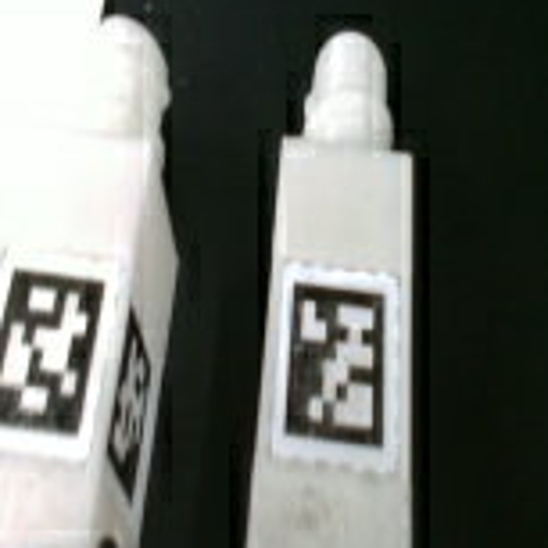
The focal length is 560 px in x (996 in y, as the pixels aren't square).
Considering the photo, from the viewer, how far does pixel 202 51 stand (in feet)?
0.597

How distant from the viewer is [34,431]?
0.114m

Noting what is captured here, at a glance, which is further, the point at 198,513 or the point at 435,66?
the point at 435,66

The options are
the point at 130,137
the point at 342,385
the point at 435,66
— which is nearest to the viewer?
the point at 342,385

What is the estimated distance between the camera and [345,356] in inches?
4.51

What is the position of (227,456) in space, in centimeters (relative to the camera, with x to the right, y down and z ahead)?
(-1.2, 2.6, 14.2)

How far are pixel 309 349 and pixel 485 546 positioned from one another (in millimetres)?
54

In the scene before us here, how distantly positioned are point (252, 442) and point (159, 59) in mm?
63

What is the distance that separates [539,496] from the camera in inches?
5.30

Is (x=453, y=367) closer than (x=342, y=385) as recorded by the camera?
No

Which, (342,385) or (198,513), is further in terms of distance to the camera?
(198,513)

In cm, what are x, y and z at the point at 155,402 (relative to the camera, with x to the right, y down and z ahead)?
(-2.9, 1.8, 14.4)

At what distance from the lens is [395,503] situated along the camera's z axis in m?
0.104

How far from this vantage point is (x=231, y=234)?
16.1 centimetres

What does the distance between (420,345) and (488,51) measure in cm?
6.6

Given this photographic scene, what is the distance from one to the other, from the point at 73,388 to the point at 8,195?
3.3 cm

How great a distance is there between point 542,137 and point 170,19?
0.389ft

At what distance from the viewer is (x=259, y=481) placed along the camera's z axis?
108 millimetres

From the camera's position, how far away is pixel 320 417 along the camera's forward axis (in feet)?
0.364

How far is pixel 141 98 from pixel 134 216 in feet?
0.093

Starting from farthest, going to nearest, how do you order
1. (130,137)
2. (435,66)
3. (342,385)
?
(435,66)
(130,137)
(342,385)

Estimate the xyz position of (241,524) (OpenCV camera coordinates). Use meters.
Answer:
(-0.008, 0.034, 0.136)

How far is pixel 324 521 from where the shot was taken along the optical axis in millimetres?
105
